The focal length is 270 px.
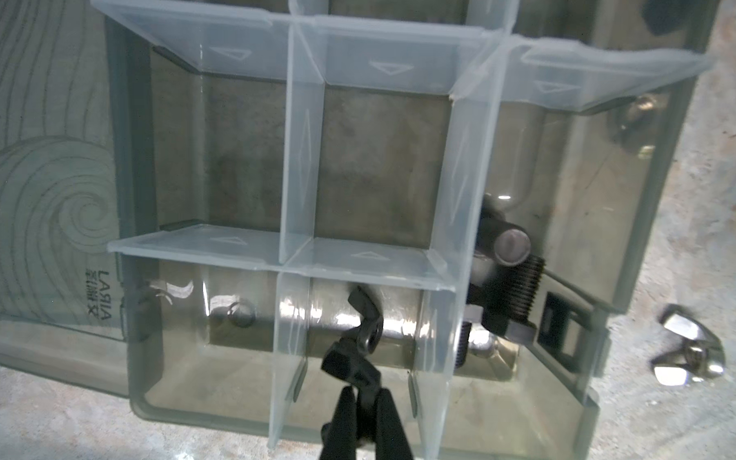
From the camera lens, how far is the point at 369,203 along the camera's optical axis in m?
0.146

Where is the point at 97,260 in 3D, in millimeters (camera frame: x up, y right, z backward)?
(-16, -157, -155)

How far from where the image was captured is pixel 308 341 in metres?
0.158

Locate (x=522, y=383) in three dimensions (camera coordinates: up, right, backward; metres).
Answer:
(-0.082, 0.089, -0.157)

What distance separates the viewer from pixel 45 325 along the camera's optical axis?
162 mm

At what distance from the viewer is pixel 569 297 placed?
123 mm

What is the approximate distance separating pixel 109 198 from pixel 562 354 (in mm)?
242

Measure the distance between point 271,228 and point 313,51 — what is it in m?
0.085

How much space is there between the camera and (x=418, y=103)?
0.454 ft

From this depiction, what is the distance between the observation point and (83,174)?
0.487 feet

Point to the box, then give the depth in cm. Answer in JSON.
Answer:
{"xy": [139, 363], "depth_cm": 11.6}

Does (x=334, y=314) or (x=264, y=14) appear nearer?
(x=264, y=14)

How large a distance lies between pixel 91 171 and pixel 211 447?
0.174 meters

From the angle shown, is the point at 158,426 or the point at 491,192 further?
the point at 158,426

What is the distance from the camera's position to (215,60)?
0.394 feet

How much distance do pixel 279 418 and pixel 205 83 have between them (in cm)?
15.2

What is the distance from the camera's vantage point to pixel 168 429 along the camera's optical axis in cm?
17.4

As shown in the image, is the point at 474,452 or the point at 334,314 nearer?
the point at 474,452

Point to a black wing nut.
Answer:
(363, 334)
